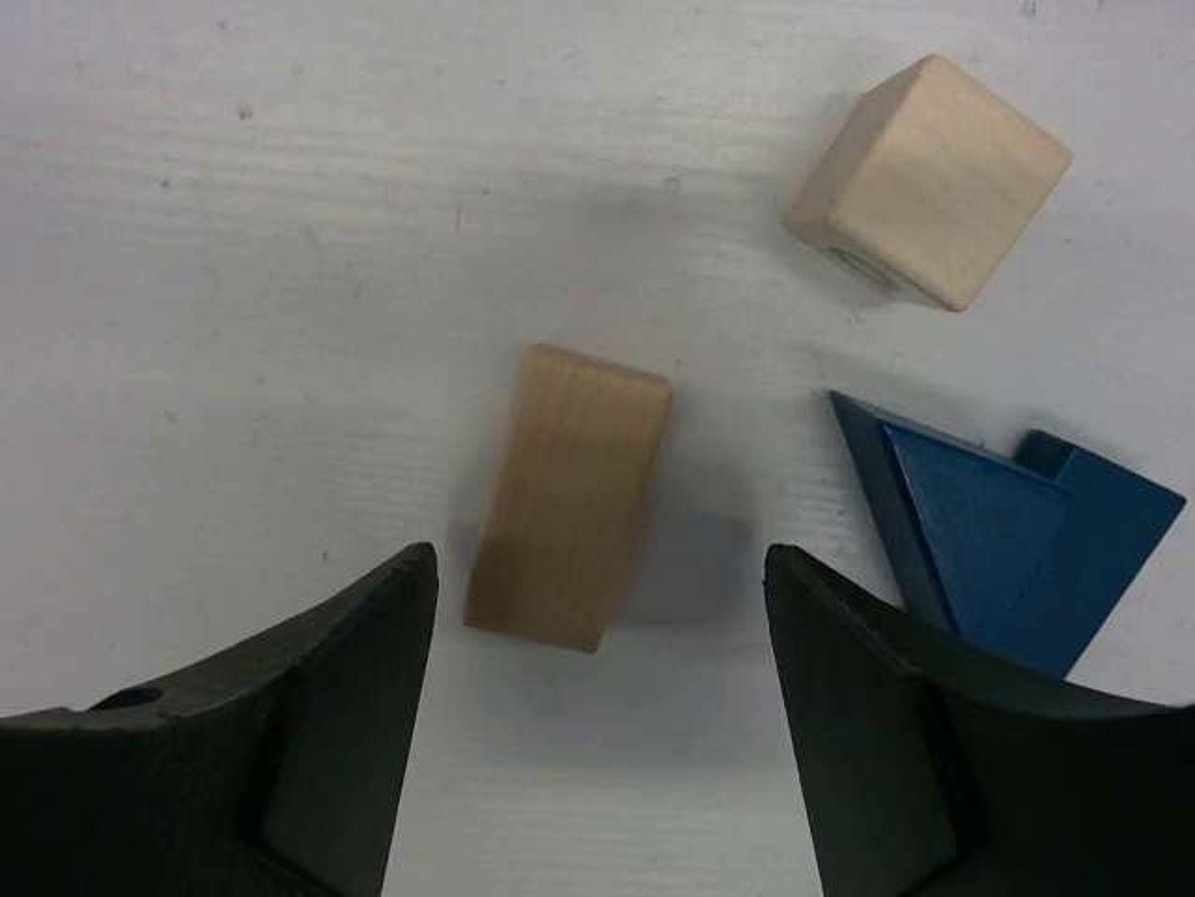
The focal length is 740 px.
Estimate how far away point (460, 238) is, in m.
0.139
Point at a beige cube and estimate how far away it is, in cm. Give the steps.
Location: (936, 176)
Edges: (844, 129), (1013, 242)
Span in the image = sqrt((1013 - 844)^2 + (242 - 129)^2) = 203 px
Actual span: about 3.4 cm
Depth = focal length * actual span / span in the image = 740 * 3.4 / 203 = 12.4 cm
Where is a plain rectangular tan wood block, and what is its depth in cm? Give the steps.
Location: (587, 415)
Edges: (532, 639), (602, 361)
Span in the image = sqrt((602 - 532)^2 + (639 - 361)^2) = 287 px
Actual span: about 5.7 cm
Depth = focal length * actual span / span in the image = 740 * 5.7 / 287 = 14.7 cm
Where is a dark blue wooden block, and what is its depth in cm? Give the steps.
Location: (1018, 552)
Edges: (856, 466), (1124, 590)
Span in the image = sqrt((1124 - 856)^2 + (590 - 466)^2) = 295 px
Actual span: about 5.7 cm
Depth = focal length * actual span / span in the image = 740 * 5.7 / 295 = 14.3 cm
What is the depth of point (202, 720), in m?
0.065
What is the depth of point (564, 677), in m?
0.168
